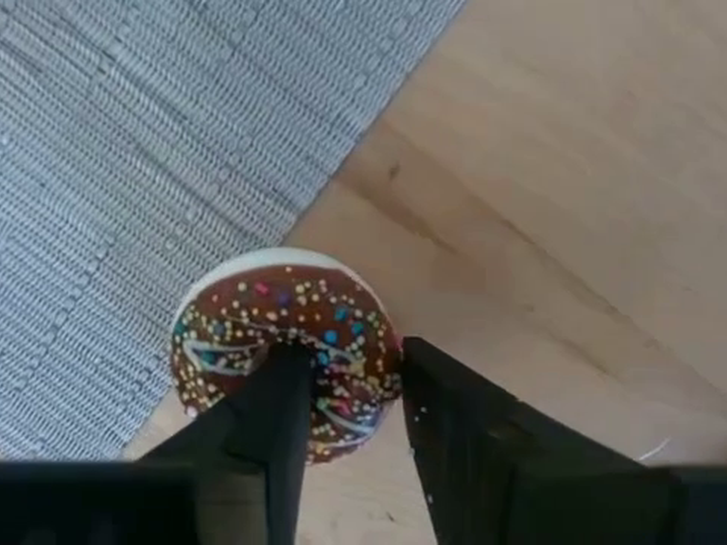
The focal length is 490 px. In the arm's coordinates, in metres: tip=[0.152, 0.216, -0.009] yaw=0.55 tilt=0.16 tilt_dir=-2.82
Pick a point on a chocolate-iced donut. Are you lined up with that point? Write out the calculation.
Chocolate-iced donut: at (282, 295)
Going straight down, the gripper lands at: (364, 355)
Gap right in the image ≈ -0.016 m
Gap up in the image ≈ 0.018 m
Image right, in the arm's axes = (cos(yaw), sin(yaw)) = (cos(0.55), sin(0.55)) = (0.853, 0.523)
Image up, in the arm's axes = (-sin(yaw), cos(yaw)) = (-0.523, 0.853)
Move = gap right · image right + gap up · image up = -0.016 · (0.853, 0.523) + 0.018 · (-0.523, 0.853) = (-0.023, 0.007) m
New position = tip + move = (0.152, 0.216) + (-0.023, 0.007) = (0.129, 0.223) m
Distance to move = √((-0.023)² + 0.007²) = 0.024 m
Lined up (within 0.02 m)? 0.024 ≥ 0.02, so no
